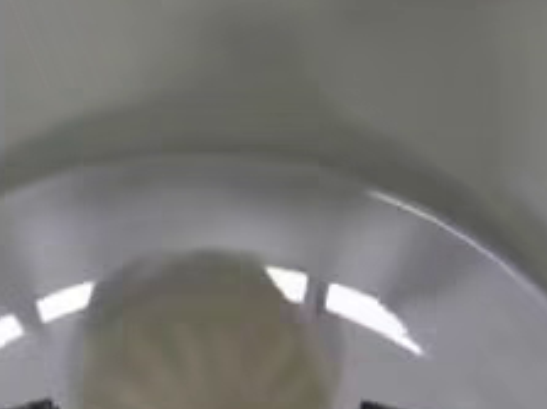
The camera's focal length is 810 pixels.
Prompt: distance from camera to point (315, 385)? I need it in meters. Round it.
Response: Around 0.26 meters.

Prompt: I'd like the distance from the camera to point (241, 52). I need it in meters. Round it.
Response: Maybe 0.27 meters.

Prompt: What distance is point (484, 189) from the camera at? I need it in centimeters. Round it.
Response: 28 centimeters.

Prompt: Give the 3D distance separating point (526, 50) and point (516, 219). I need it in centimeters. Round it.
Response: That's roughly 6 centimeters.

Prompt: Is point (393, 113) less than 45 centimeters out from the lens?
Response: yes

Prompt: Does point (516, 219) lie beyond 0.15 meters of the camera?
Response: yes

